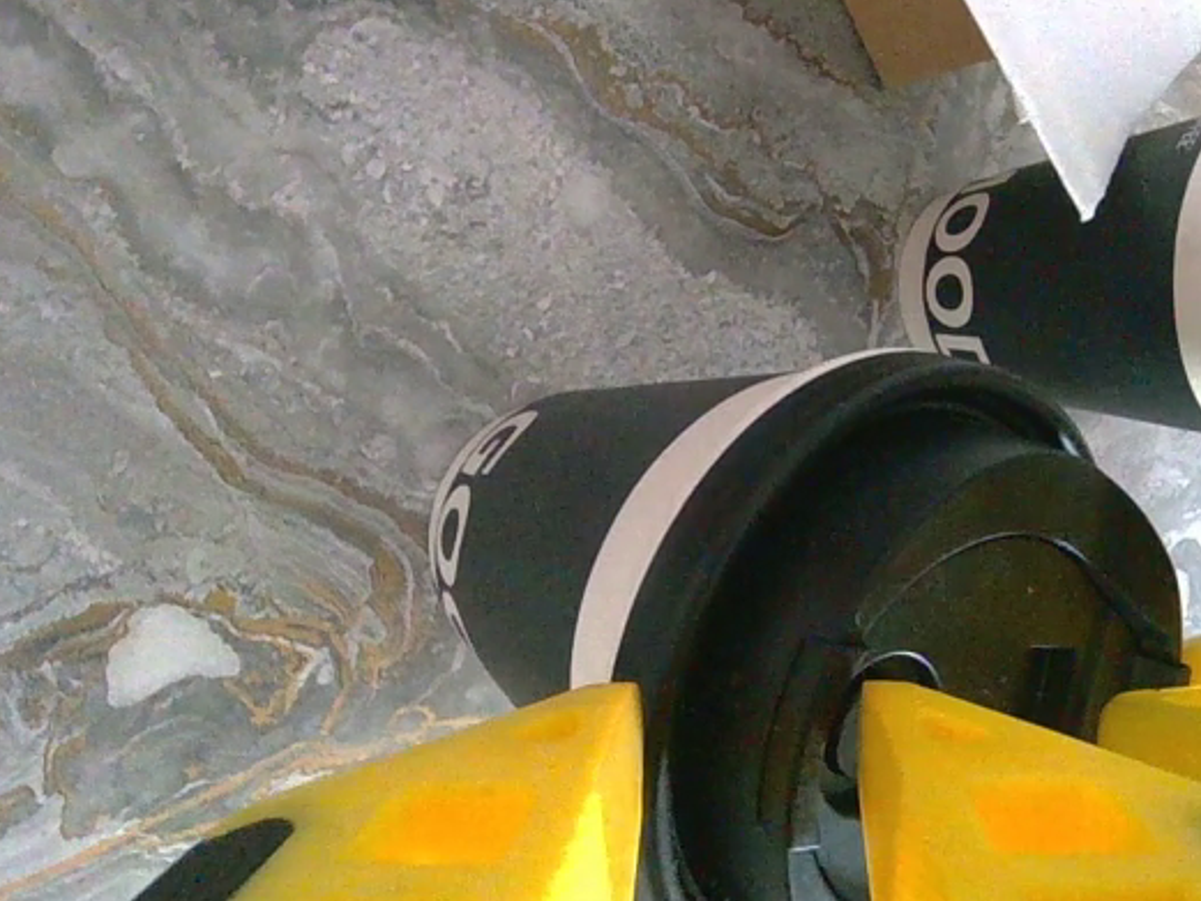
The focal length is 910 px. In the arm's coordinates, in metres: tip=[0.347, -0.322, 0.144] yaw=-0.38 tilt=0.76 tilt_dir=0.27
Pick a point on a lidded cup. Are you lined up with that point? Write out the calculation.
Lidded cup: at (911, 602)
Going straight down, the gripper lands at: (750, 735)
Offset right in the image ≈ 0.018 m
Offset up in the image ≈ 0.012 m
Image right, in the arm's axes = (cos(yaw), sin(yaw)) = (cos(-0.38), sin(-0.38)) = (0.929, -0.371)
Image up, in the arm's axes = (-sin(yaw), cos(yaw)) = (0.371, 0.929)
Move = offset right × image right + offset up × image up = 0.018 × (0.929, -0.371) + 0.012 × (0.371, 0.929) = (0.021, 0.004) m
Goal = tip + move = (0.347, -0.322) + (0.021, 0.004) = (0.368, -0.318) m
Distance to move = √(0.021² + 0.004²) = 0.021 m
Lined up (within 0.02 m)? 0.021 ≥ 0.02, so no
